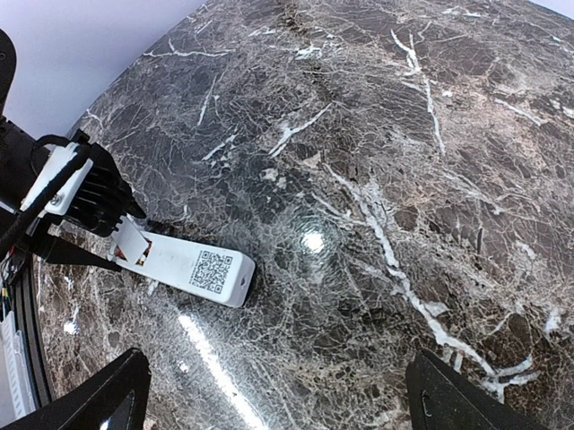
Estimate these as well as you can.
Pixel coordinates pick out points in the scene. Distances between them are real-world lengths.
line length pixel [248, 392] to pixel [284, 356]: 35mm
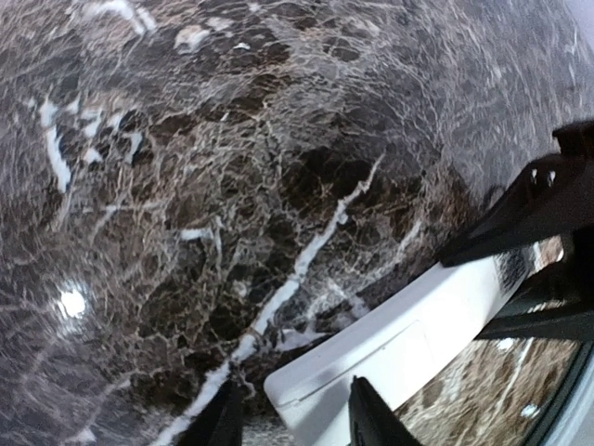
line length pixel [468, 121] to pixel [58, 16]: 220mm
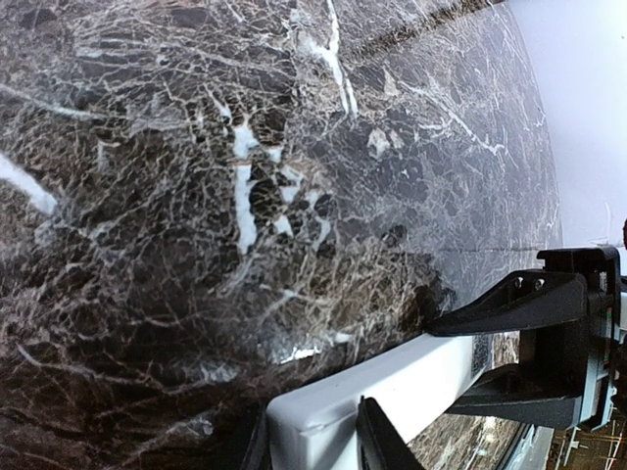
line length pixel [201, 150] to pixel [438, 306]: 142mm
